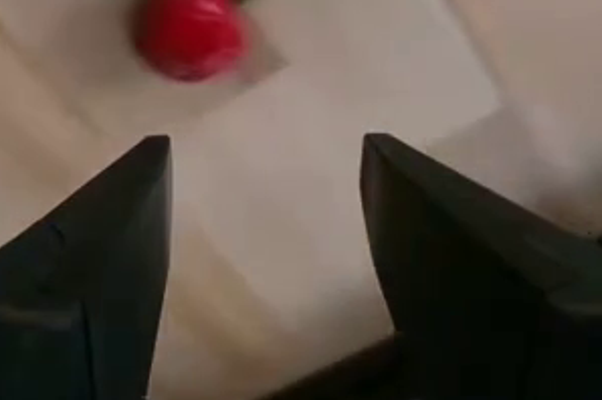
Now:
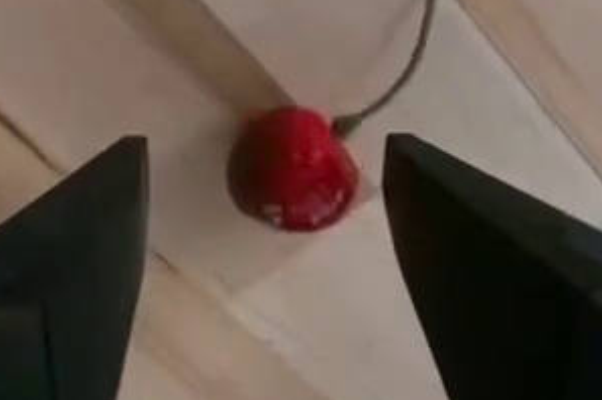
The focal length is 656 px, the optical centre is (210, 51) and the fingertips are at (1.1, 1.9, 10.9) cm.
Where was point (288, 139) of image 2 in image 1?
out of view
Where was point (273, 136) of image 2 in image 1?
out of view
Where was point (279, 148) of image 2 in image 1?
[189, 3]
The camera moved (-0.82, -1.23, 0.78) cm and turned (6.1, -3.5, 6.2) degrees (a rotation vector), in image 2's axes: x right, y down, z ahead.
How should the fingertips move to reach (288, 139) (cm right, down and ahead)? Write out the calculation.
In image 1: out of view, so can't triangulate
Estimated depth ≈ 12.1 cm
Right of the camera = (x − centre x) × depth ÷ focal length = (288 − 210) × 12.1 ÷ 656 = 1.4 cm
Down from the camera = (y − centre y) × depth ÷ focal length = (139 − 51) × 12.1 ÷ 656 = 1.6 cm
From the fingertips = (right, down, depth) − fingertips = (1.4, 1.6, 12.1) − (1.1, 1.9, 10.9) = (0.3, -0.3, 1.2) cm
Between the fingers? maybe
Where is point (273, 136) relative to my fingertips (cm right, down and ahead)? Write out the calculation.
In image 1: out of view, so can't triangulate
Estimated depth ≈ 12.2 cm
Right of the camera = (x − centre x) × depth ÷ focal length = (273 − 210) × 12.2 ÷ 656 = 1.2 cm
Down from the camera = (y − centre y) × depth ÷ focal length = (136 − 51) × 12.2 ÷ 656 = 1.6 cm
From the fingertips = (right, down, depth) − fingertips = (1.2, 1.6, 12.2) − (1.1, 1.9, 10.9) = (0.1, -0.3, 1.3) cm
Between the fingers? maybe
